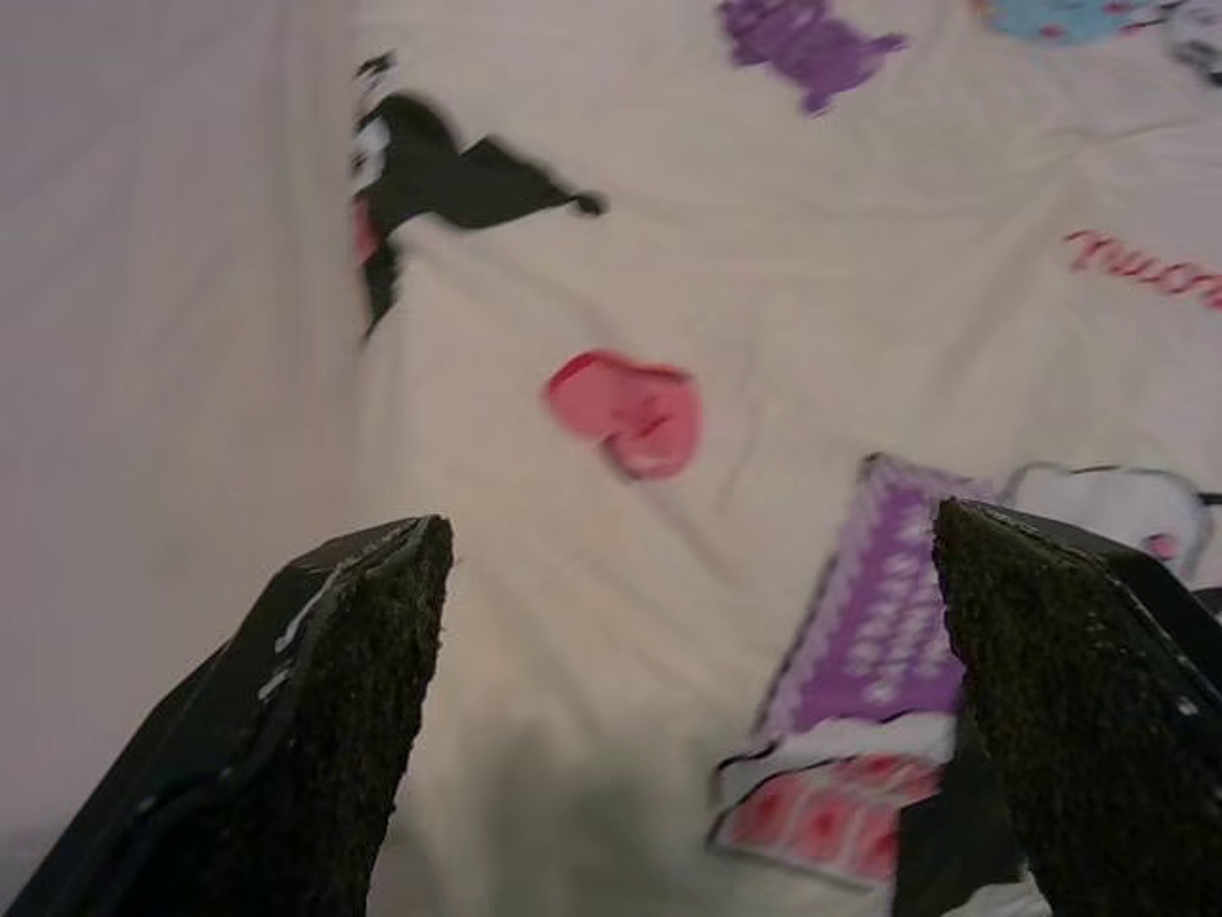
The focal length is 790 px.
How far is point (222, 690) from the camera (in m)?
0.065
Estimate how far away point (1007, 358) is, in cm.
35.7
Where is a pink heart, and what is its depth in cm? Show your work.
Location: (631, 405)
Edge pixels: (546, 396), (700, 434)
Size in the image = √((700 - 546)² + (434 - 396)²) = 159 px
Real size ≈ 7.2 cm
Depth = focal length × real size / size in the image = 790 × 7.2 / 159 = 35.8 cm
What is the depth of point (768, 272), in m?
0.389
